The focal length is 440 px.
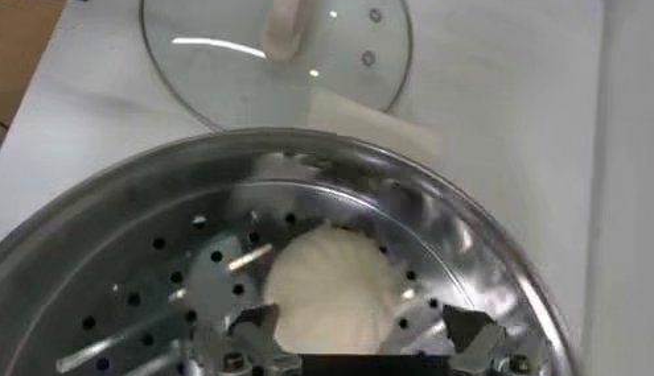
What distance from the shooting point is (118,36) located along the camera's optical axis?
44.7cm

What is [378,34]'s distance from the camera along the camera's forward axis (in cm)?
50.6

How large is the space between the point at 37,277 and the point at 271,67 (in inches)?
12.68

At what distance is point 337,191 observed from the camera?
25.9 centimetres

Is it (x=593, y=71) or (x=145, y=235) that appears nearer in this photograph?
(x=145, y=235)

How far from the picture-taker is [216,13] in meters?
0.47

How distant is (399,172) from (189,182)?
108 mm

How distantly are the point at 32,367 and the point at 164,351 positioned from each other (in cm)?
6.1

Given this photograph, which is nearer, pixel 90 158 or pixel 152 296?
pixel 152 296

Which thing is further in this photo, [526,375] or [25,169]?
[25,169]

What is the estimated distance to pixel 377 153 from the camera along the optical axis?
219 mm

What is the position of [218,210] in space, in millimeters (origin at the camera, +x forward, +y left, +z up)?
(262, 64, -14)

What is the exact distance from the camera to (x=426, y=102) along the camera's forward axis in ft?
1.63

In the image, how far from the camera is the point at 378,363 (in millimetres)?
156

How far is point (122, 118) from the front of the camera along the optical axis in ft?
1.39

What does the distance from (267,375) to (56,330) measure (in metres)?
0.14

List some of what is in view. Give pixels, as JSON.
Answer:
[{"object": "bun", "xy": [327, 286]}]

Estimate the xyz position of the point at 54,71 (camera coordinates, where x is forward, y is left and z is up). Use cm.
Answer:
(42.6, 25.6, 10.9)
